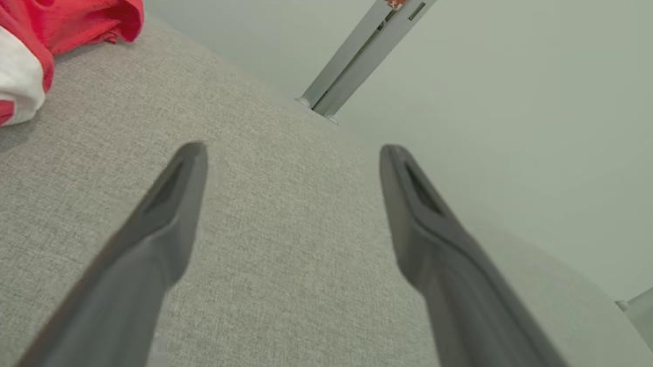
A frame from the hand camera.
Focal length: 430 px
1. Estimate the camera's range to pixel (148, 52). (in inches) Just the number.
13.5
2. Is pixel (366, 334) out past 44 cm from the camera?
No.
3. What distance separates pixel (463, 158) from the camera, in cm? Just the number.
89.2
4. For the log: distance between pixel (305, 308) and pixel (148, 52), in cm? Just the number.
24.5
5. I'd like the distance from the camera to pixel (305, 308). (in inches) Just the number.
10.6
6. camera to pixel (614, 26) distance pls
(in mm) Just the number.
728
